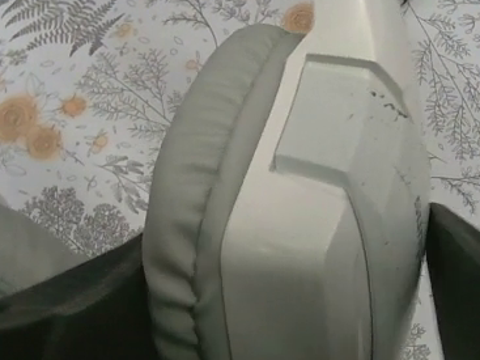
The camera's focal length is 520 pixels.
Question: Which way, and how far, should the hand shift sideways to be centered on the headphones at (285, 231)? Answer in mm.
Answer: 4 left

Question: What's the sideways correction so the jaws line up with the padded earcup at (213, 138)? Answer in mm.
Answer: 18 left

